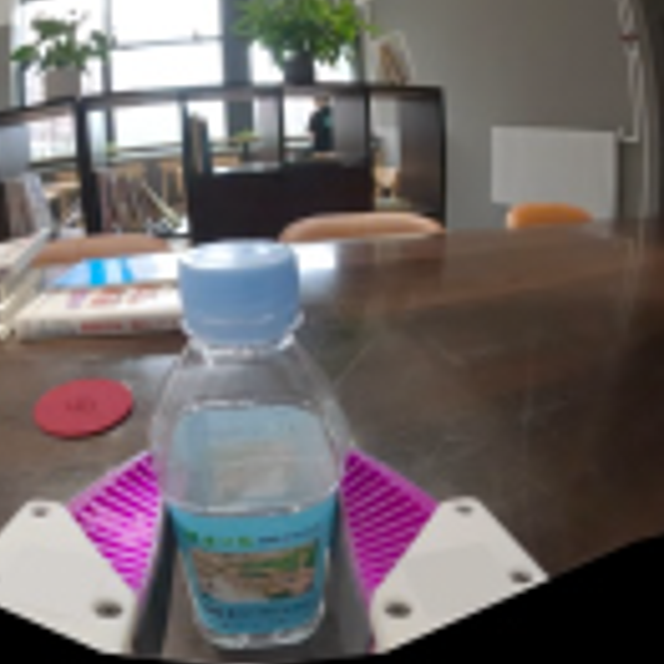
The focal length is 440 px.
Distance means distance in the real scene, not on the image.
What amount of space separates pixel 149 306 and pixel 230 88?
4.385 ft

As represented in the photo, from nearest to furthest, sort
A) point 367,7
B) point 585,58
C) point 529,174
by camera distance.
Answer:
point 585,58 < point 529,174 < point 367,7

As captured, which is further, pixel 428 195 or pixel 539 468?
pixel 428 195

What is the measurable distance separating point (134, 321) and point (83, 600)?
0.436 meters

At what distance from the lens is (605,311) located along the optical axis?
51.5 centimetres

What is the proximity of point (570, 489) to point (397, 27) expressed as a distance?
588.5cm

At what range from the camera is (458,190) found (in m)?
4.477

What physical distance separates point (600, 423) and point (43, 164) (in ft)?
19.748

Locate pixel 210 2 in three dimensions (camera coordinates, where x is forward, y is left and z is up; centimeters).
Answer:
(472.8, 149.7, 453.5)

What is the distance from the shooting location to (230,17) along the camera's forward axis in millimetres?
4918

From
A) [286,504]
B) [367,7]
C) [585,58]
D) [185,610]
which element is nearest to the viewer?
[286,504]

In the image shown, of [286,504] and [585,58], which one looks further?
[585,58]

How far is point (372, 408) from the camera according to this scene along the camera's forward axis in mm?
352

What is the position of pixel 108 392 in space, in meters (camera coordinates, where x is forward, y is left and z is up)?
(0.348, 0.189, -0.058)

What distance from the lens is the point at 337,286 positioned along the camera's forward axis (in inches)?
24.64

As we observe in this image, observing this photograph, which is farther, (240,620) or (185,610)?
(185,610)

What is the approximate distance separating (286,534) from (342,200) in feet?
5.608

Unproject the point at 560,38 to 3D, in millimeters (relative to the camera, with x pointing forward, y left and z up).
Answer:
(2546, -1964, 2140)

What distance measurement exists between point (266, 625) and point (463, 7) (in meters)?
4.864

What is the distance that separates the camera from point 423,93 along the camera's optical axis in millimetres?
1713

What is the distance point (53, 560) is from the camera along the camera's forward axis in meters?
0.073

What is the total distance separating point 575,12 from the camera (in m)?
2.273

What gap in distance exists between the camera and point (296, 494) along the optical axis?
0.361ft
